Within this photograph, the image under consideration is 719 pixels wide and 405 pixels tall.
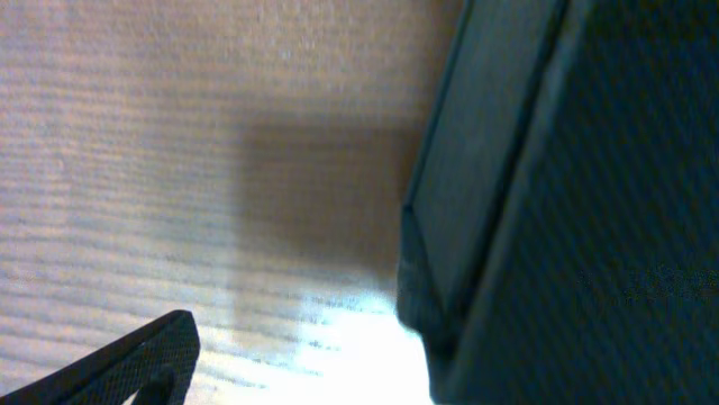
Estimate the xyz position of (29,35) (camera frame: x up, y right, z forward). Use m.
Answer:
(0.055, -0.108, 0.118)

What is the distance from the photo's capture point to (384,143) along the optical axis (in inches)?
4.39

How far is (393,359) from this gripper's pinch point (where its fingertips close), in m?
0.03

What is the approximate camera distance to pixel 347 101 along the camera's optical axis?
0.365 feet

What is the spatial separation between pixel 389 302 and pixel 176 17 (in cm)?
11.2

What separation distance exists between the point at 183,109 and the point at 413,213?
8.0cm

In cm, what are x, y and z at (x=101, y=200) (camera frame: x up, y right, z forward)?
(0.1, -8.8, 12.2)

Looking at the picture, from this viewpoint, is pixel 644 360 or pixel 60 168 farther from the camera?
pixel 60 168

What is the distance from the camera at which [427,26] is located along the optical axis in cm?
10.7

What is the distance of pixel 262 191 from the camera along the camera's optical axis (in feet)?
0.38

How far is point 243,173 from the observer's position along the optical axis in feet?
0.38

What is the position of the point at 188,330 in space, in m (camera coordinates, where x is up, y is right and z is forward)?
(-0.034, -0.047, 0.097)

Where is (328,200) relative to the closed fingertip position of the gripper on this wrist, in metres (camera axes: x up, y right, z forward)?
(0.035, -0.010, 0.020)

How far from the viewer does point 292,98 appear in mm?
113

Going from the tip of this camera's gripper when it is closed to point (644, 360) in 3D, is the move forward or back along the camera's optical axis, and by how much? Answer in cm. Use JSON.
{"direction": "back", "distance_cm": 4.5}

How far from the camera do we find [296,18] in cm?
11.0

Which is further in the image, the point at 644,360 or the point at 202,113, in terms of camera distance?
the point at 202,113

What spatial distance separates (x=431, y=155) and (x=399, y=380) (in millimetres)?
74

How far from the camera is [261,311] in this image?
0.398 ft

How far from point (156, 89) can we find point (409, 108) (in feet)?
0.27

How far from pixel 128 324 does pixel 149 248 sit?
29 mm

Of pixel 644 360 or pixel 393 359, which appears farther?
pixel 393 359

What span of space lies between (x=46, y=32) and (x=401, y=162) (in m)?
0.12

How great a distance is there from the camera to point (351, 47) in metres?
0.11

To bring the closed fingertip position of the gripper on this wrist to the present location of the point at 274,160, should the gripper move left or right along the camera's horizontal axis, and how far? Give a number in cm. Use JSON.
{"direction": "left", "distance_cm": 2.7}
